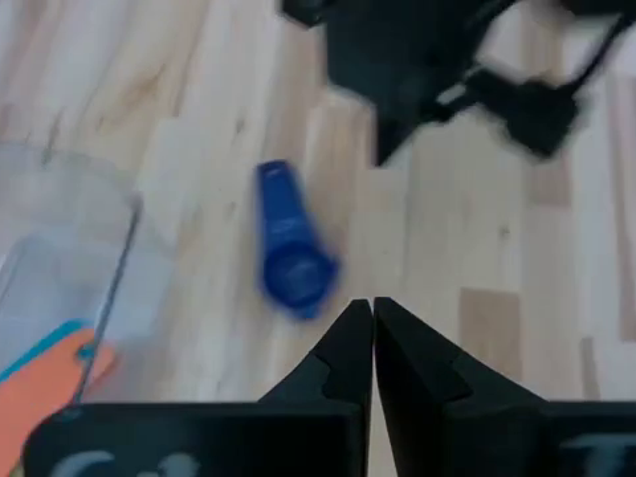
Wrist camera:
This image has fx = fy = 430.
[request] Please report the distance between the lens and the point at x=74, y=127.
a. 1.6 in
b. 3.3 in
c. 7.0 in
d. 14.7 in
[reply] d
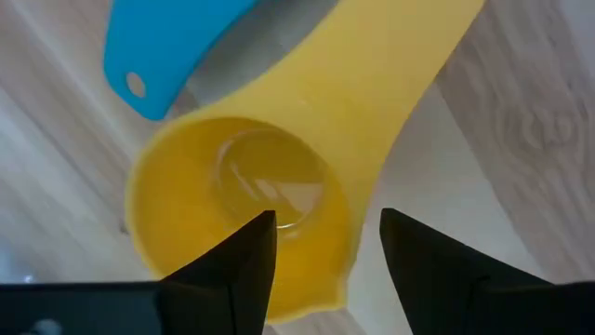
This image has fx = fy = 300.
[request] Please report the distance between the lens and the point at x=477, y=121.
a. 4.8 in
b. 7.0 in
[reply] a
